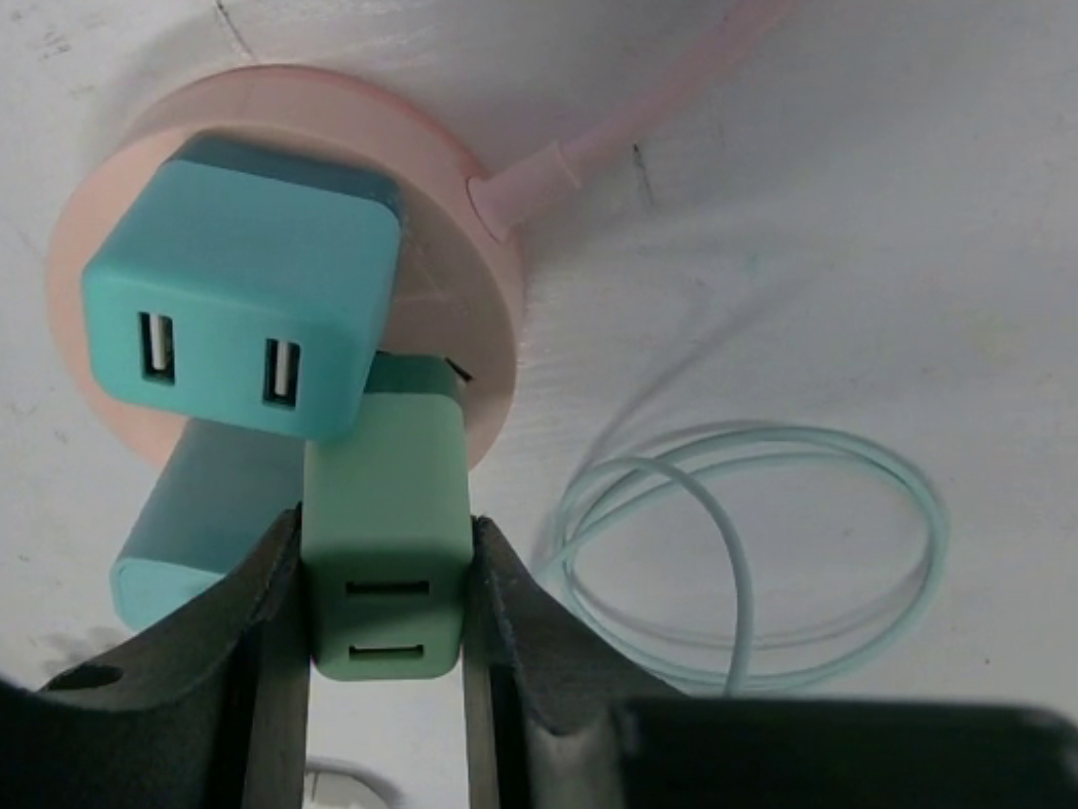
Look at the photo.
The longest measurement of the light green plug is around 55 millimetres.
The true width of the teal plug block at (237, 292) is 40 millimetres.
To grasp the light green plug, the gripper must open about 25 millimetres.
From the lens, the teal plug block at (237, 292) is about 108 millimetres away.
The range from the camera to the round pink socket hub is 152 millimetres.
